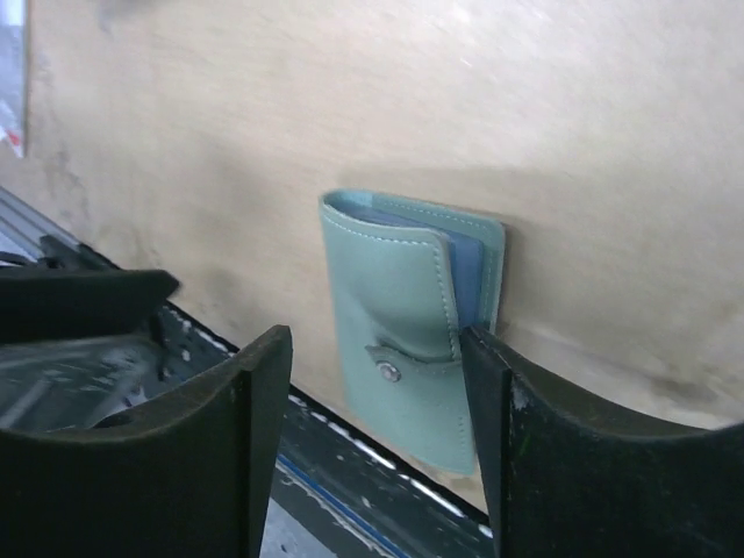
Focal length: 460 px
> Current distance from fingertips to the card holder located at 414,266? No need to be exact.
Approximately 1 in.
